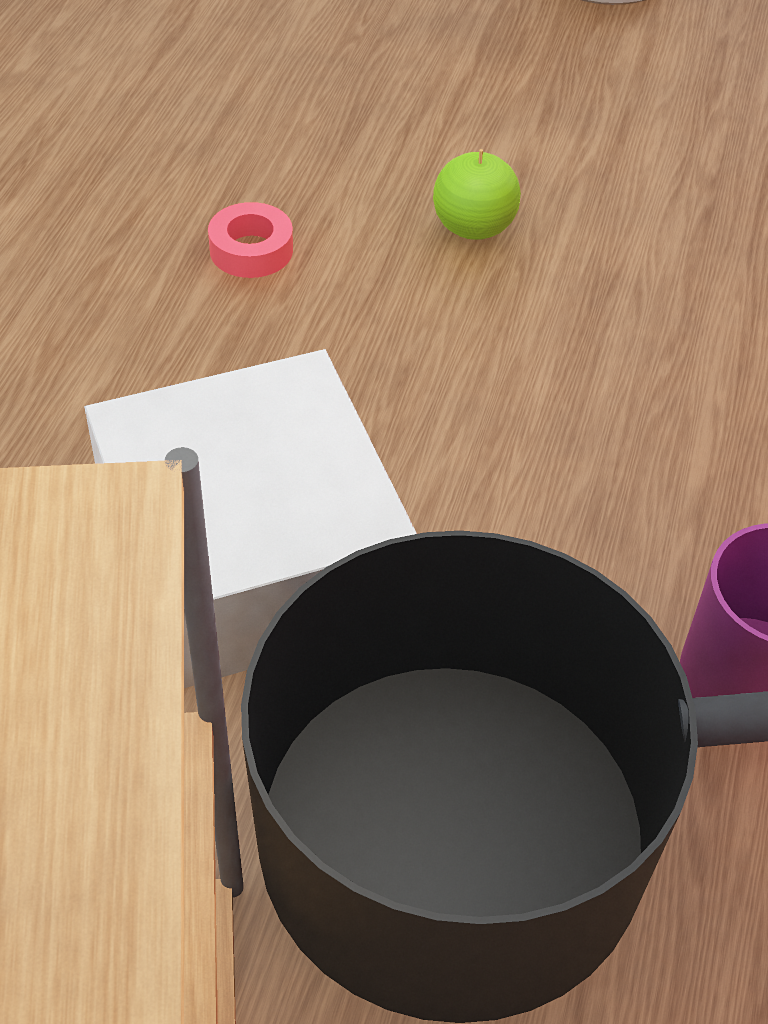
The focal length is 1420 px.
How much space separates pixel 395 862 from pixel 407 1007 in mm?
74

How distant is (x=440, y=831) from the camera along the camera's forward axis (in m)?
0.708

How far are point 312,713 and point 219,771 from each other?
15.3 cm

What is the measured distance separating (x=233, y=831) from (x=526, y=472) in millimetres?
324

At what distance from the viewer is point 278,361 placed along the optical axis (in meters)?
0.821

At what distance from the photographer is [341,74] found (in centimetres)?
113.5

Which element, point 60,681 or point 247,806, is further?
point 247,806

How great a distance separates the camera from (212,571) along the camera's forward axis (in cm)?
72.3

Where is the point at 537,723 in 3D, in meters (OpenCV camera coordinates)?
(0.081, 0.111, 0.750)

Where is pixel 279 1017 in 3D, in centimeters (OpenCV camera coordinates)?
(-4.8, 23.1, 65.1)

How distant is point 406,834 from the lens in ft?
2.319

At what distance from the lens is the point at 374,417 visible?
0.895 metres

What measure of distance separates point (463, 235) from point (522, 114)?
0.173 metres

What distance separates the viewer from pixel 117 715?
1.285ft

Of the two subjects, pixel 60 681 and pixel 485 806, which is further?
pixel 485 806

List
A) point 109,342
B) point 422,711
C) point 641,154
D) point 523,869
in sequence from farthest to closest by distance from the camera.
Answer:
point 641,154, point 109,342, point 422,711, point 523,869

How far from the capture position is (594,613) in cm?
69.1
